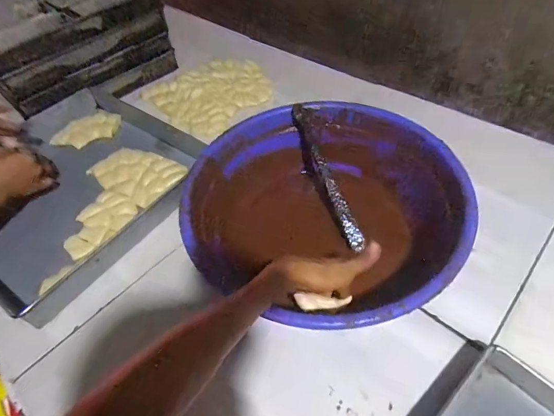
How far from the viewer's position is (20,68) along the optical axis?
2.656 feet

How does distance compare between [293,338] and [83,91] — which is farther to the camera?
[83,91]

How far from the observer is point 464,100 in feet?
3.718

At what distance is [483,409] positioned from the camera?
451 millimetres

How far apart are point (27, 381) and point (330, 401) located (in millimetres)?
461

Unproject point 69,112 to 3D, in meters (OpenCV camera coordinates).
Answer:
(-0.543, -0.249, 0.913)

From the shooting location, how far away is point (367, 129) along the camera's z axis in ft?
2.110

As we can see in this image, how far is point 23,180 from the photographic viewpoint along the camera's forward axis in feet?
2.191

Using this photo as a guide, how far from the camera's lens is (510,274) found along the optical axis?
56.1 cm

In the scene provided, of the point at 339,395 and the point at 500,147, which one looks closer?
the point at 339,395

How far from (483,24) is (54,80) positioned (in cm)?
118.8

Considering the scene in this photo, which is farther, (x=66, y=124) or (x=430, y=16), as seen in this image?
(x=430, y=16)

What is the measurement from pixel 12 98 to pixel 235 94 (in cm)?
51.8

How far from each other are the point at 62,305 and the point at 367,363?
501 mm

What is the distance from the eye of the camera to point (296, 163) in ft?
2.319

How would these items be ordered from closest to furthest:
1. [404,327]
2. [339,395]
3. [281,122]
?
[339,395]
[404,327]
[281,122]

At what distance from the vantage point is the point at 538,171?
0.688 m

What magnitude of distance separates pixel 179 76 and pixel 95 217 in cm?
51.3

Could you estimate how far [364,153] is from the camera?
2.159ft

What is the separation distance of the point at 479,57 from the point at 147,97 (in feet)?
3.265

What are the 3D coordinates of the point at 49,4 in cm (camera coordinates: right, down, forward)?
(-60.6, -54.1, 93.5)

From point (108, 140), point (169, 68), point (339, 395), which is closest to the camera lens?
point (339, 395)

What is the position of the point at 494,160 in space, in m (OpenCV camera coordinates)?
(0.449, -0.098, 0.718)
